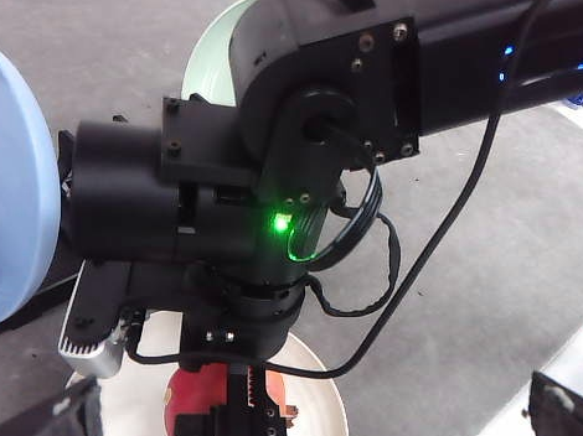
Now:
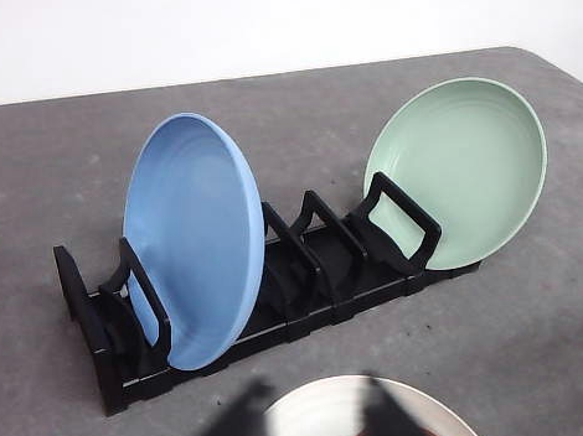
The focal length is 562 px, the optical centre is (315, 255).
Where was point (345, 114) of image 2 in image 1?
[157, 31]
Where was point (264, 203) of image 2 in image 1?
[63, 131]
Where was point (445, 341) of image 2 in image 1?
hidden
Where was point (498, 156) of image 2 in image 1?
hidden
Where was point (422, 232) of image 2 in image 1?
hidden
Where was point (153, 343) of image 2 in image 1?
out of view
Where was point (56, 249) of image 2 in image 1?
out of view
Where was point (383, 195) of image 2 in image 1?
hidden
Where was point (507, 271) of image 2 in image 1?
hidden
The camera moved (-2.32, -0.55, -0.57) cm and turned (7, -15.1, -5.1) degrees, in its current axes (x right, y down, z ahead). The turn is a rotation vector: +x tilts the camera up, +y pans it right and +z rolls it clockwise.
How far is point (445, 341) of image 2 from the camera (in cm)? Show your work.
Match in image 1: hidden, so can't triangulate
Estimated depth ≈ 54.1 cm
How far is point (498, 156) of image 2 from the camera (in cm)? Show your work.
Match in image 1: hidden, so can't triangulate
Estimated depth ≈ 57.1 cm
